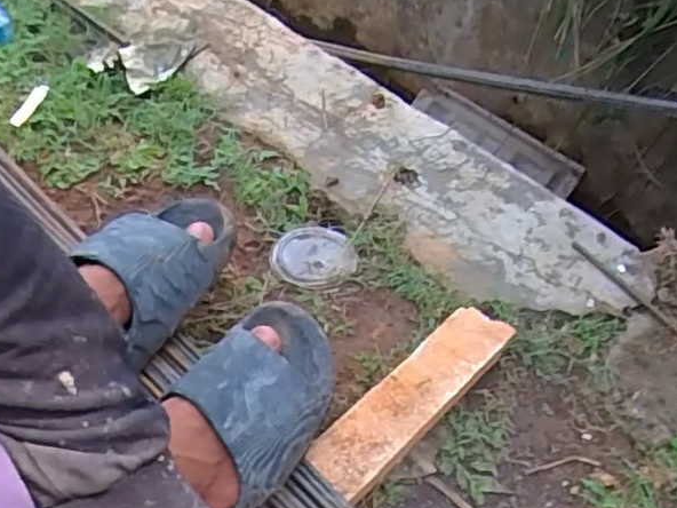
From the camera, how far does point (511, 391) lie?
653 mm

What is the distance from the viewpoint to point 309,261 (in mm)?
744

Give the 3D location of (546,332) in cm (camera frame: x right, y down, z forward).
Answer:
(20.4, 7.7, 69.3)

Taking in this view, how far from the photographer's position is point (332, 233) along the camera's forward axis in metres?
0.77

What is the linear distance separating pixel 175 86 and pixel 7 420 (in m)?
0.67

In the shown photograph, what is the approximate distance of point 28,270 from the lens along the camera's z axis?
277 mm

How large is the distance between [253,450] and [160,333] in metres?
0.15

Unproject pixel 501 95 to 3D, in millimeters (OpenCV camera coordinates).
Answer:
(331, -322, 1429)

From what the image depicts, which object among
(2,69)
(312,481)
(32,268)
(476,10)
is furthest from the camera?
(476,10)

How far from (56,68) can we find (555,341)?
0.70 metres

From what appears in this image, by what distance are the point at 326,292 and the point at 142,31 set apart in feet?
1.66

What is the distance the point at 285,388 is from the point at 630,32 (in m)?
0.96

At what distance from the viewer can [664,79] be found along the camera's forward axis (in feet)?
3.79

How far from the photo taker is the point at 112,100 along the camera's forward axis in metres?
0.85

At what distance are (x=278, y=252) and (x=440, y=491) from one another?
298 millimetres

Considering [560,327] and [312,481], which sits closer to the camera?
[312,481]

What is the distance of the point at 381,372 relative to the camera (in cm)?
65.4

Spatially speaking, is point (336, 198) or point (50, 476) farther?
point (336, 198)

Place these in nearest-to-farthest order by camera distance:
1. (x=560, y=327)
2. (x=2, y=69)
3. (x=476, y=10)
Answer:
(x=560, y=327)
(x=2, y=69)
(x=476, y=10)

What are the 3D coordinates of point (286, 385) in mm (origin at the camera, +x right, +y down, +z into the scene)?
(-39, 98, 521)

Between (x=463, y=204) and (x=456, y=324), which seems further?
(x=463, y=204)

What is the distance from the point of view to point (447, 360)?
63.1 centimetres

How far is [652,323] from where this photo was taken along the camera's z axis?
69.7 centimetres
